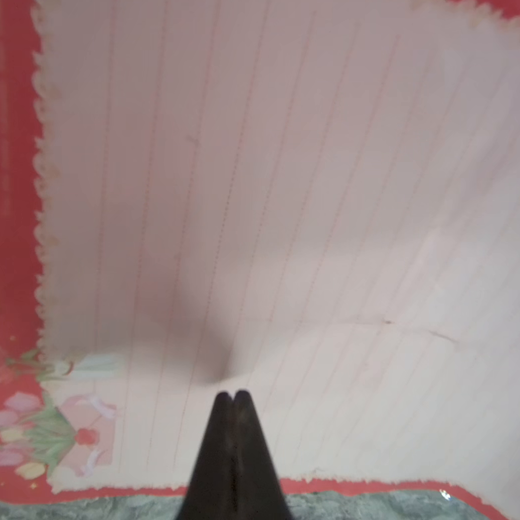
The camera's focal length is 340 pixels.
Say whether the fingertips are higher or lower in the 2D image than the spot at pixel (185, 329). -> lower
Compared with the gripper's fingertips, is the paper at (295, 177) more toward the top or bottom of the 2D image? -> top
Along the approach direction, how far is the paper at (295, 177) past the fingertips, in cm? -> 1.1 cm
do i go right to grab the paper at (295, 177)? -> yes
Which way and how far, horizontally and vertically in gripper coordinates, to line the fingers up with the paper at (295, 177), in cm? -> 1.4 cm right, 6.1 cm up
